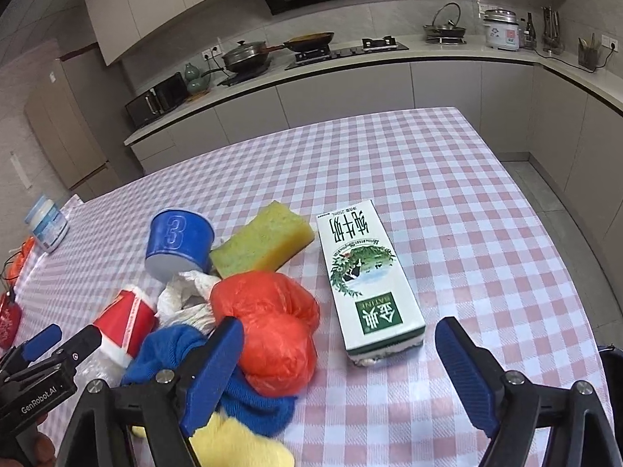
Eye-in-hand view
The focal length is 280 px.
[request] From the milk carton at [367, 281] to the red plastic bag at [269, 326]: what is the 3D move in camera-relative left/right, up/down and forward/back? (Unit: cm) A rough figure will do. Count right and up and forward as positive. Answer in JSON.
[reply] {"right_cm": -7, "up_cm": -3, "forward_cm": -2}
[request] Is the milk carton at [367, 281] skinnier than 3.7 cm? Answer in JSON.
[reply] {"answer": false}
